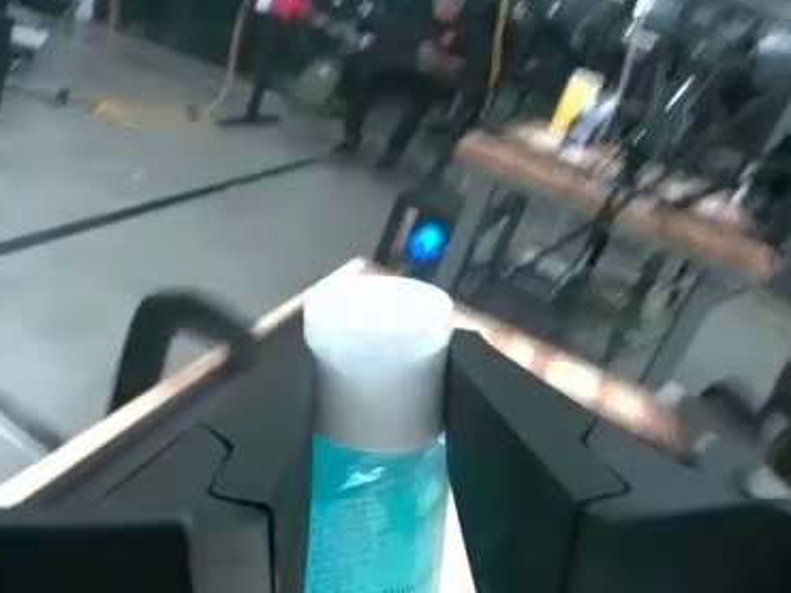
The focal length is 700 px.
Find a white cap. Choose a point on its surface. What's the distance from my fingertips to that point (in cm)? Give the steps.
Where the fingertips would meet: at (381, 361), depth ≈ 11.0 cm
White cap: at (377, 317), depth ≈ 9.7 cm
Forward = object depth - fingertip depth = 9.7 - 11.0 = -1.3 cm
Right of the fingertips ≈ -0.2 cm
Down from the fingertips ≈ -0.8 cm
Total distance = √(forward² + right² + down²) = √((-1.3)² + (-0.2)² + (-0.8)²) = 1.5 cm
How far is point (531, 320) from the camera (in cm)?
244.1
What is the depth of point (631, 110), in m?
2.056
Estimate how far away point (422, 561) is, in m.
0.102
